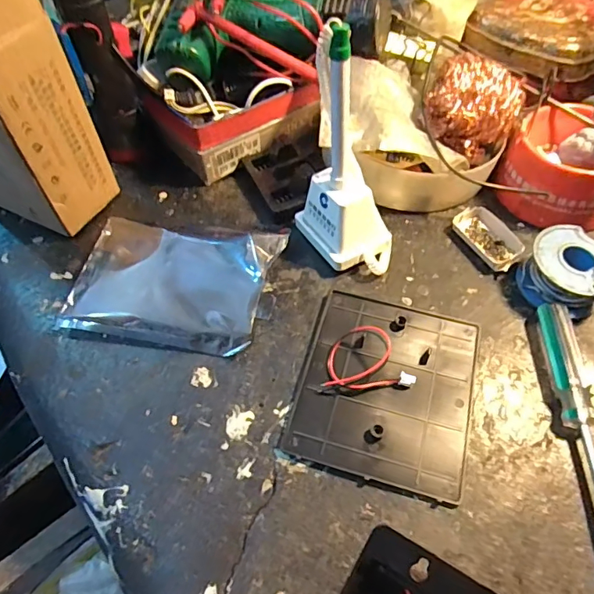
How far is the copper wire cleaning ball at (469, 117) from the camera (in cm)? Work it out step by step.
Edge pixels: (503, 65), (442, 144)
Physical size: about 7.1 cm
Size in pixels = sqrt((503 - 442)^2 + (144 - 65)^2) = 100 px
Focal length: about 470 px
Depth = focal length * physical size / size in pixels = 470 * 7.1 / 100 = 33.4 cm
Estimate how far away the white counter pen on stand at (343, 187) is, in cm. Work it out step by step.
Edge pixels: (330, 25), (379, 276)
Physical size: about 14.8 cm
Size in pixels = sqrt((379 - 330)^2 + (276 - 25)^2) = 256 px
Depth = focal length * physical size / size in pixels = 470 * 14.8 / 256 = 27.2 cm
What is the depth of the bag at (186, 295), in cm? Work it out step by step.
Edge pixels: (56, 326), (288, 233)
Physical size: about 16.1 cm
Size in pixels = sqrt((288 - 56)^2 + (326 - 233)^2) = 250 px
Depth = focal length * physical size / size in pixels = 470 * 16.1 / 250 = 30.3 cm
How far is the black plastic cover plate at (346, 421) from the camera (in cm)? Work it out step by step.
Edge pixels: (300, 370), (469, 420)
Physical size: about 9.9 cm
Size in pixels = sqrt((469 - 300)^2 + (420 - 370)^2) = 176 px
Depth = focal length * physical size / size in pixels = 470 * 9.9 / 176 = 26.4 cm
